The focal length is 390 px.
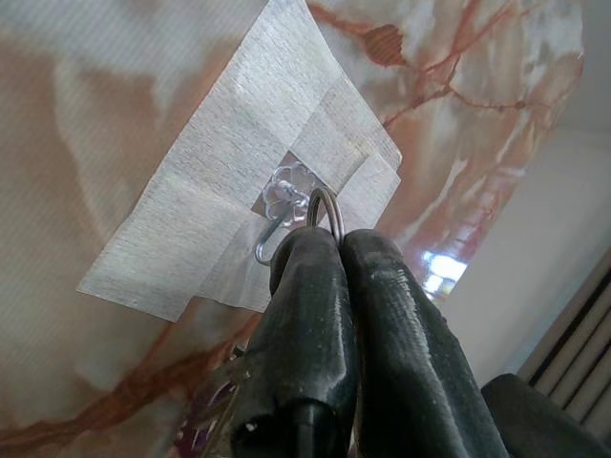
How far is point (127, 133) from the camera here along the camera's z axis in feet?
0.32

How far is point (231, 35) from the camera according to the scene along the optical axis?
10.3 centimetres

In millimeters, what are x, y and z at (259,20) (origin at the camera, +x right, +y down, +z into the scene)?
(-11, -56, 106)

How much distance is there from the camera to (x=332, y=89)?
0.13 metres

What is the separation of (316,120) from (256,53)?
0.109 feet

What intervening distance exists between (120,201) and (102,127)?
0.065 feet

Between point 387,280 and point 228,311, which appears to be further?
point 228,311

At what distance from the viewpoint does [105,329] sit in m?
0.12

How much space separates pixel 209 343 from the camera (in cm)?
14.7

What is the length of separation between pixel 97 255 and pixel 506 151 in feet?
0.79

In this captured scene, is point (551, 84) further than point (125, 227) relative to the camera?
Yes

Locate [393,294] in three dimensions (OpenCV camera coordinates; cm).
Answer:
(1.6, 1.3, 6.6)

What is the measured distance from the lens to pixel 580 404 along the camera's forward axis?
1000 millimetres

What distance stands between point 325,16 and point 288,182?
0.05m

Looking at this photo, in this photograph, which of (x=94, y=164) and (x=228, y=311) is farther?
(x=228, y=311)

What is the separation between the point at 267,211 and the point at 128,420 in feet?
0.30

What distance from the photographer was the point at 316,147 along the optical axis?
139 millimetres

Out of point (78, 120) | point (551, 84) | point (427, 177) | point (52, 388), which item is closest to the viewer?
point (78, 120)

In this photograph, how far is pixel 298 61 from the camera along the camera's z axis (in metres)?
0.12

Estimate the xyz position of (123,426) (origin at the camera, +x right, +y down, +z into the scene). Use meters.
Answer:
(-0.063, 0.074, 0.138)

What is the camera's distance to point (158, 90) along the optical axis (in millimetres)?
97

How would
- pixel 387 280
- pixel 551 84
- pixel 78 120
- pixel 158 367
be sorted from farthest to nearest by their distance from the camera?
pixel 551 84, pixel 158 367, pixel 78 120, pixel 387 280
